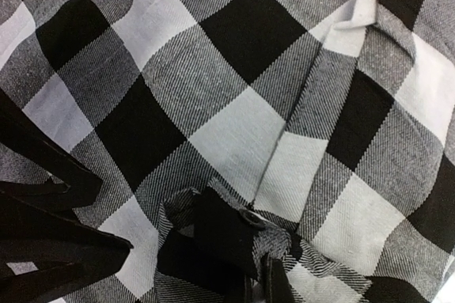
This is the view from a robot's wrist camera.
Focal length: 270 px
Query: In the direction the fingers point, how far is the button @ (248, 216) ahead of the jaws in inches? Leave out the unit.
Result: 0.8
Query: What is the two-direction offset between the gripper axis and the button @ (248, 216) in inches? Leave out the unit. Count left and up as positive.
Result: [0.0, 0.5]
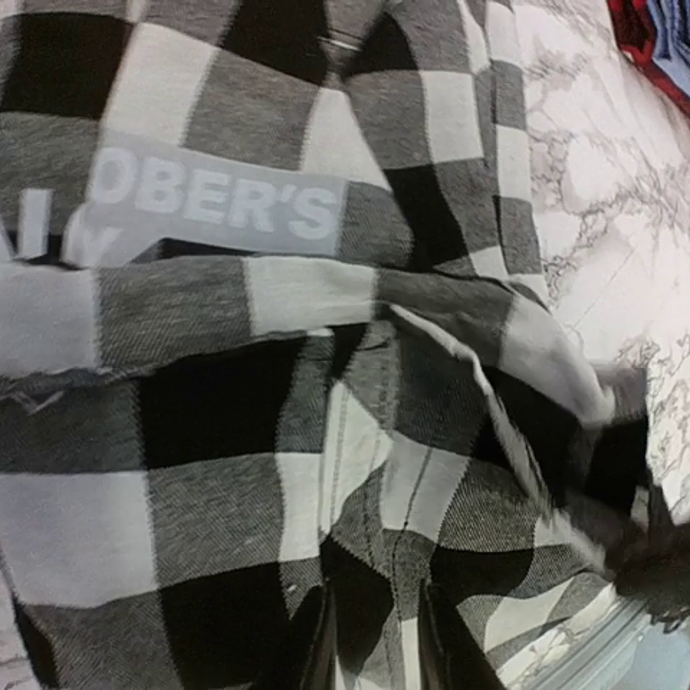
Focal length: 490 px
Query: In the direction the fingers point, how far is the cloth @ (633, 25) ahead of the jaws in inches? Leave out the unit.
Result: 12.6
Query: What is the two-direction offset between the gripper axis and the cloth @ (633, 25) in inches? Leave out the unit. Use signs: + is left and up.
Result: [-8.4, 8.3]
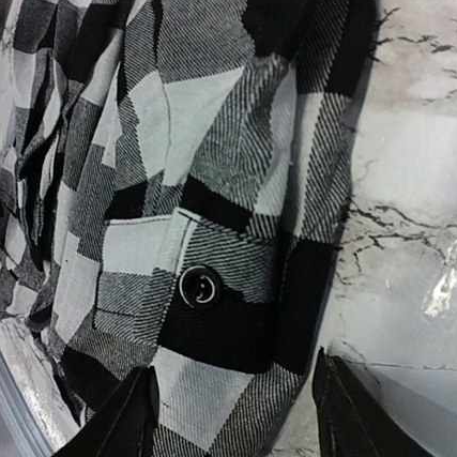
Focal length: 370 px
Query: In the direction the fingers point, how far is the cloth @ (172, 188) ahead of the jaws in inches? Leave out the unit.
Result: 1.5
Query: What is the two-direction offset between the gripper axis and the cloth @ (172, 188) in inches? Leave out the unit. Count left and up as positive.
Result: [0.7, 1.6]
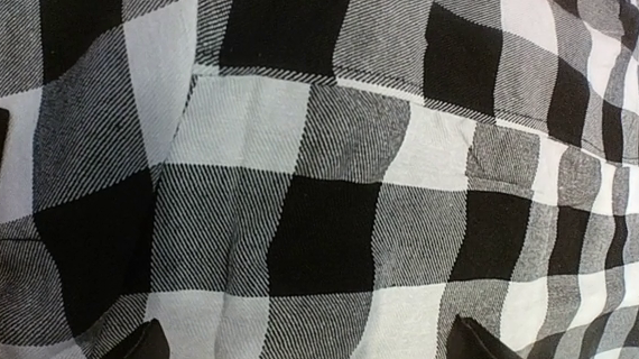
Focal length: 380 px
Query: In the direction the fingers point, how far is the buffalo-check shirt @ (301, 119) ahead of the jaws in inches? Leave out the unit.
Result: 1.9
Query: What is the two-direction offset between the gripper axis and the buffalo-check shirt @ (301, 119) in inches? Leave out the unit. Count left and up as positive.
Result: [0.1, 1.8]
